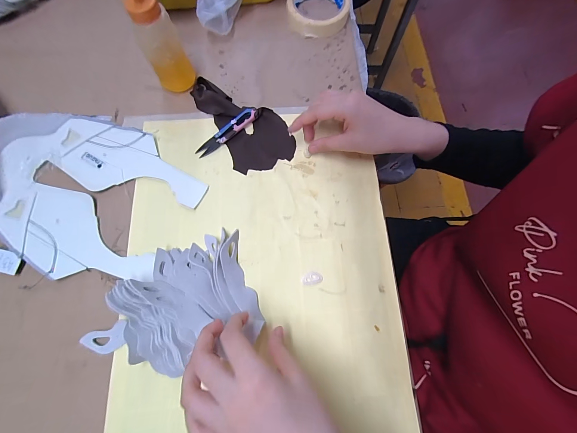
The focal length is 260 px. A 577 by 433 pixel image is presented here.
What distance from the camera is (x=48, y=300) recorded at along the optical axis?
11.50 inches

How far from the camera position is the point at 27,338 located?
28.1cm

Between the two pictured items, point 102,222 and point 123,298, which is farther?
point 102,222

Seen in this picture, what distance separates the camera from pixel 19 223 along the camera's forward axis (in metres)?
0.313

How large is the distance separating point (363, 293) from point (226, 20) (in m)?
0.426

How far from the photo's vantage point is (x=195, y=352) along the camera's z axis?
207mm

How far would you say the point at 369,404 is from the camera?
269mm

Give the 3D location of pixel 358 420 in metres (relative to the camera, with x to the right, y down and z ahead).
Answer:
(0.072, 0.208, 0.265)

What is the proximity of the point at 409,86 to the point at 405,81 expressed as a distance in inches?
1.22

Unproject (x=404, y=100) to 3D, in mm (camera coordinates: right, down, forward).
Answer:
(374, -376, 834)

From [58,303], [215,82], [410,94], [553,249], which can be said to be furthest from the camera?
[410,94]

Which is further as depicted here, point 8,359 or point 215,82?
point 215,82

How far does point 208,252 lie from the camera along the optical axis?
310 mm

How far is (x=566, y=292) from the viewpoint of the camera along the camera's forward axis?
19.9 centimetres

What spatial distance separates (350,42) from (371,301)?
1.275 ft

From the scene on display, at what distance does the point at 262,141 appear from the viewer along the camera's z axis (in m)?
0.352

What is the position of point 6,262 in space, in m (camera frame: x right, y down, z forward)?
(-0.324, 0.053, 0.297)

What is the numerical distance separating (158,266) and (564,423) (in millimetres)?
366

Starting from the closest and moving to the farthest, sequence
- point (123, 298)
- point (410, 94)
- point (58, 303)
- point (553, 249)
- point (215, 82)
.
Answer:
point (553, 249) < point (123, 298) < point (58, 303) < point (215, 82) < point (410, 94)

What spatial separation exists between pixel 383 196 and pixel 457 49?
4.267 ft

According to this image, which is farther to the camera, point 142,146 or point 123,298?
point 142,146

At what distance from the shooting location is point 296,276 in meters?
0.305

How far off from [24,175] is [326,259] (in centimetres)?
40.1
